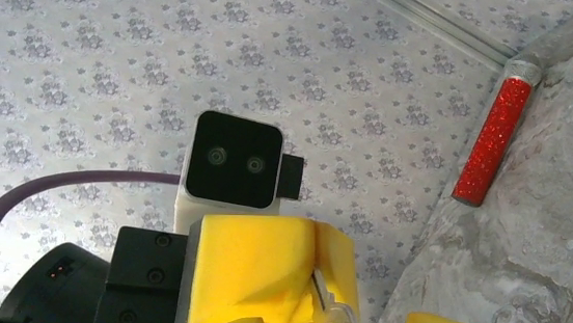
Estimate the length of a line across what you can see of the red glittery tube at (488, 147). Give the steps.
Physical size ≈ 21.2 cm
Edges: (463, 203), (528, 63)
Apparent size = √((528 − 463)² + (203 − 63)²) = 154 px
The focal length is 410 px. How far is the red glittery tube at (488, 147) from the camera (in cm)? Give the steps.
Depth = focal length × physical size ÷ apparent size = 410 × 21.2 ÷ 154 = 56.4 cm
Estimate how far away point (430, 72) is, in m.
0.784
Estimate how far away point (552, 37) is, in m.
0.611
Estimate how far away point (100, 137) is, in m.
0.708
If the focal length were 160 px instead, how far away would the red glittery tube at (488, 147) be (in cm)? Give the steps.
Depth = focal length × physical size ÷ apparent size = 160 × 21.2 ÷ 154 = 22.0 cm
